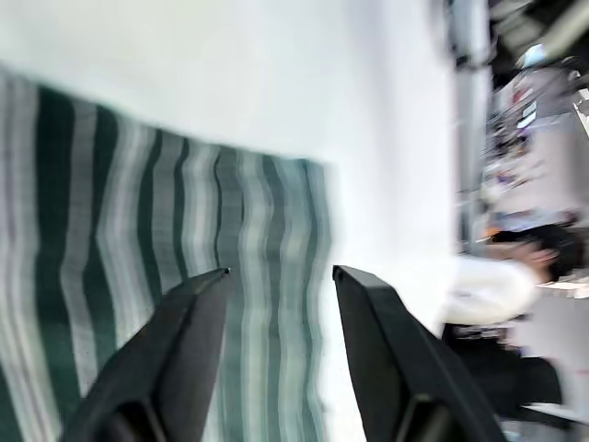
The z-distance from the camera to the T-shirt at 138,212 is 128 mm.
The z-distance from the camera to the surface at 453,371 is 56 mm.
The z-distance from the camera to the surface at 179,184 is 142 mm.
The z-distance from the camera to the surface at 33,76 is 104 mm.
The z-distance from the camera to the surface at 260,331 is 186 mm.
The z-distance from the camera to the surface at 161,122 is 135 mm.
